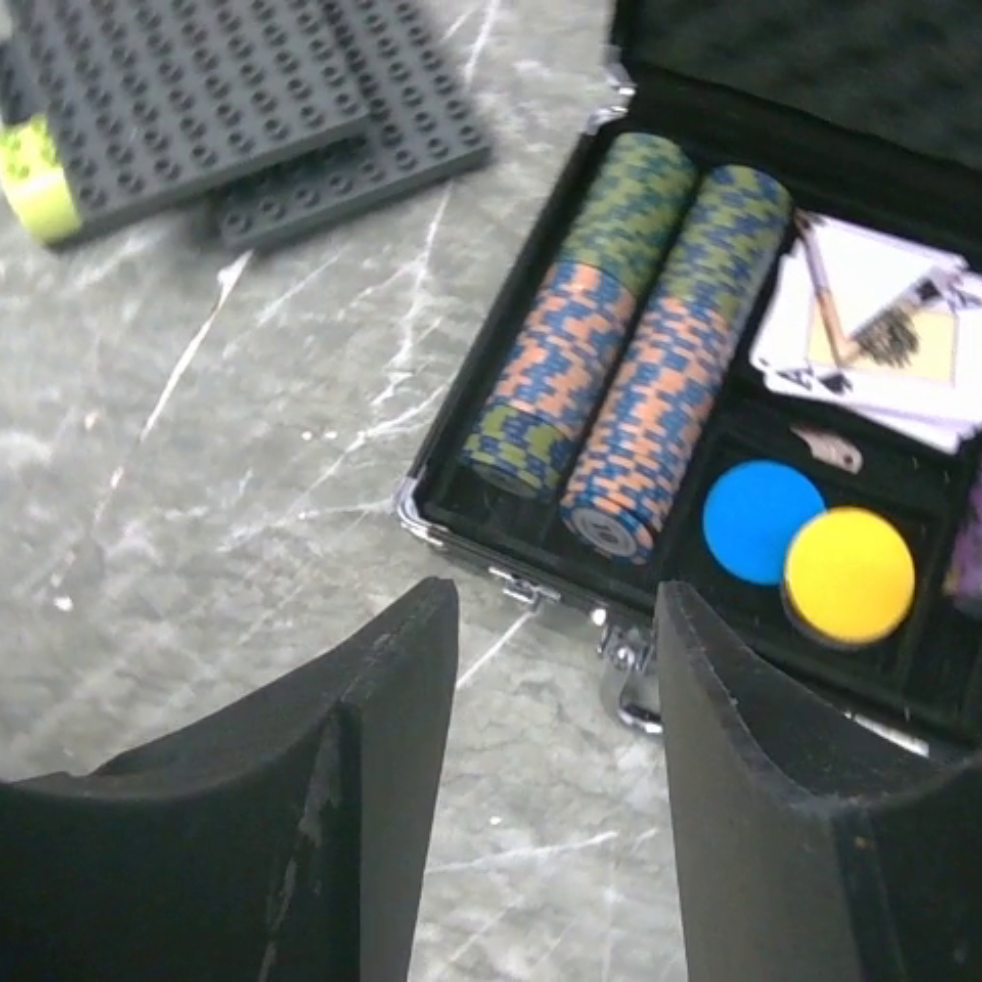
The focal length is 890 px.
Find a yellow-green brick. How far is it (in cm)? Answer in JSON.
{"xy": [29, 176], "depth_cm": 39.5}
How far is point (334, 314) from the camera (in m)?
0.41
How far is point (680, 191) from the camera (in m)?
0.37
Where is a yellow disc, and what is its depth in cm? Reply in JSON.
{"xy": [852, 575], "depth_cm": 34.1}
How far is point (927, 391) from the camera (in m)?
0.35
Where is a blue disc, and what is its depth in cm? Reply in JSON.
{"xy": [764, 520], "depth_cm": 35.7}
